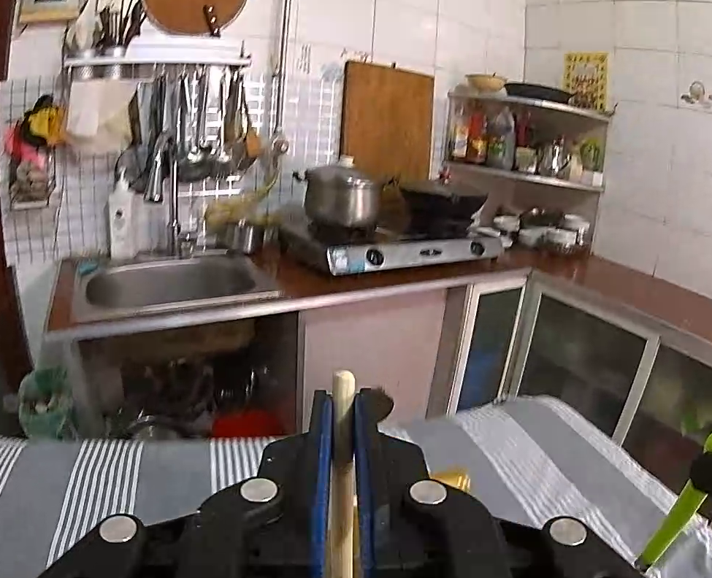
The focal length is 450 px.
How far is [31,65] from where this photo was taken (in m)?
0.993

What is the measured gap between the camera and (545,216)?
6.615ft

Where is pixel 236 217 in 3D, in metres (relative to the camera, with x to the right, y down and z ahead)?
(-0.404, -0.245, 1.477)

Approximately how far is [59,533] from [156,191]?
895 millimetres

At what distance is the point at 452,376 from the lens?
1535mm

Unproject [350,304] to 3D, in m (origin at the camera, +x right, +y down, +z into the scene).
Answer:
(-0.016, 0.043, 1.234)

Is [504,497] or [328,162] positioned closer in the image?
[504,497]

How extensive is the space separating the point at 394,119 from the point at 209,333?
1149mm

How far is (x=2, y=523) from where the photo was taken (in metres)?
0.330

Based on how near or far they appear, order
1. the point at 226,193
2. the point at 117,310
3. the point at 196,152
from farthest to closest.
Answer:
the point at 226,193, the point at 196,152, the point at 117,310

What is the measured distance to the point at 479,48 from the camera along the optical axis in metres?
1.878

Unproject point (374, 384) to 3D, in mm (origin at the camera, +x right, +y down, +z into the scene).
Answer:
(59, 302, 1411)

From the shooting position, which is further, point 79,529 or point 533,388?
point 533,388

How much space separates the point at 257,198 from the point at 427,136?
2.608 ft

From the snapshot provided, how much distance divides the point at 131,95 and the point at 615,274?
6.056ft

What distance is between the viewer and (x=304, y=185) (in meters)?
1.615

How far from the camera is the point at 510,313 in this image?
1.597 m

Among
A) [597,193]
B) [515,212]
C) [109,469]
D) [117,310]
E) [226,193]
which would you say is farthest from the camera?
[515,212]

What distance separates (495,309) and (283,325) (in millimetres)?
759

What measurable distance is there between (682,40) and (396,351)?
177.5cm

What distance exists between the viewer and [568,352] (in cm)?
150.6

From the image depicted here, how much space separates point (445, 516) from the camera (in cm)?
7.0
